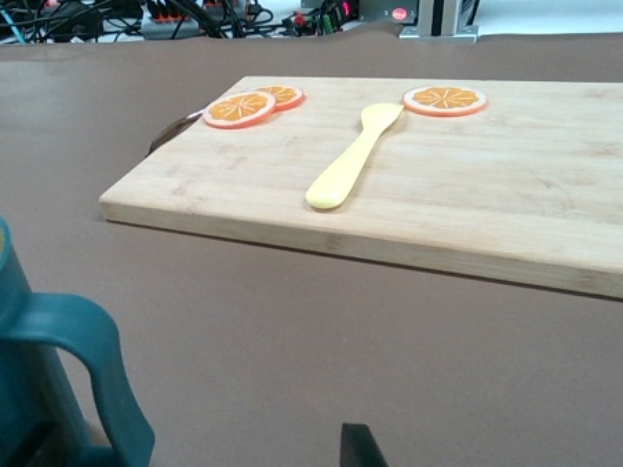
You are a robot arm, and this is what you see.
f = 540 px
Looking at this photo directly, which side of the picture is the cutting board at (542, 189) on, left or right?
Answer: right
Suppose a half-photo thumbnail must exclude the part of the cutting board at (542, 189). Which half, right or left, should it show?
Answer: left
